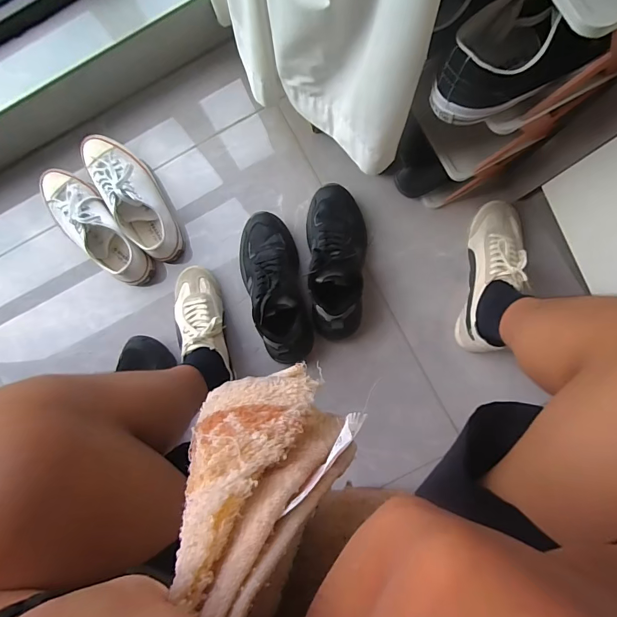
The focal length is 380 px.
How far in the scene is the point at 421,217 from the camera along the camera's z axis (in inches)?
31.22

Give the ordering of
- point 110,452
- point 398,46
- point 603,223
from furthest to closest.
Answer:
point 603,223 > point 398,46 > point 110,452

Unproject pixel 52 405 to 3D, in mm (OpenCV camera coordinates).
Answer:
(-192, 73, 284)

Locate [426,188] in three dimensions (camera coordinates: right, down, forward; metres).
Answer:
(0.241, -0.246, 0.774)

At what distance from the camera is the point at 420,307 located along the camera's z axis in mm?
793

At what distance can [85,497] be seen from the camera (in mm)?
251

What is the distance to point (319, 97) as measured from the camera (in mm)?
625

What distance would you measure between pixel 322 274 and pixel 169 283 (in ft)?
1.351

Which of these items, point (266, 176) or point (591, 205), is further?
point (266, 176)

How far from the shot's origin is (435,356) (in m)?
0.780

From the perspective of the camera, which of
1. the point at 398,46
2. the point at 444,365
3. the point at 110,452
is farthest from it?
the point at 444,365

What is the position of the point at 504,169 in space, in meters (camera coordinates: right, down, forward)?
(0.377, -0.267, 0.728)

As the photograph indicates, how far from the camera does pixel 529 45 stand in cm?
41.0

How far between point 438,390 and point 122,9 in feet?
3.400

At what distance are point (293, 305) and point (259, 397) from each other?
1.770ft

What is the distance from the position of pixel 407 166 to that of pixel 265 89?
30.3 centimetres

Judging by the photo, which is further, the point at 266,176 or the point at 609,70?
the point at 266,176

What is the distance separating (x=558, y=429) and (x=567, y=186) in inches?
20.98

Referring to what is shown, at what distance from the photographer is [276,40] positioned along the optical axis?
0.554 metres

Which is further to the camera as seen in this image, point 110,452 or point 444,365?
point 444,365

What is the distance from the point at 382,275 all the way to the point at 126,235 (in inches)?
20.80

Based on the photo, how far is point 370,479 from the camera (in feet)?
2.553

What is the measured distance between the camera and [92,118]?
85.8cm
